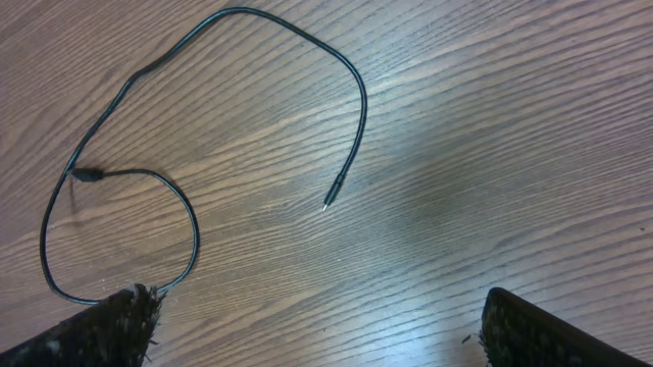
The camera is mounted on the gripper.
Question: From the tips of the fingers, how far forward along the approach axis is the small plug located at x=89, y=174? Roughly is fine.
Answer: ~26 centimetres

Question: What's the left-right separation from the fingertips to the small plug located at x=89, y=174? Roughly is fine.
Answer: 26 centimetres left

